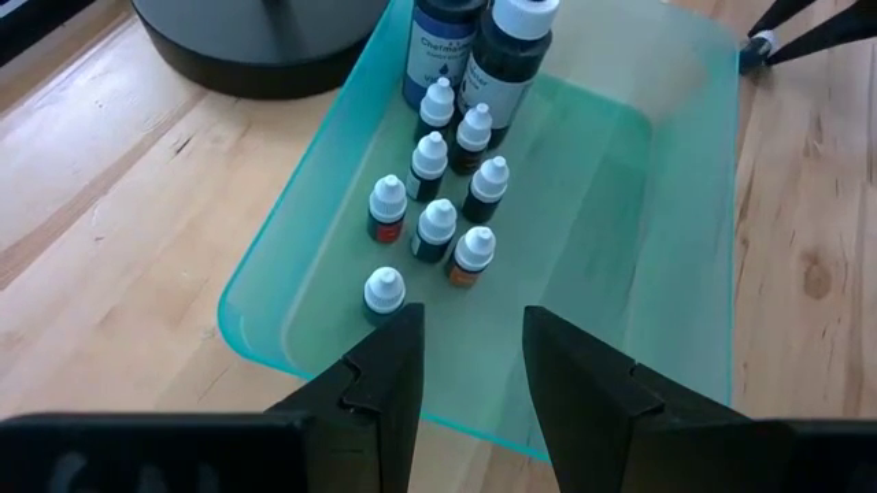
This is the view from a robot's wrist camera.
Question: Depth estimate for the translucent green tray, please. In centimetres, please. Number only.
Answer: 26.8

Question: Could you tell me the width of the white-capped bottle seen at (428, 169) (centimetres)? Number only.
Answer: 1.7

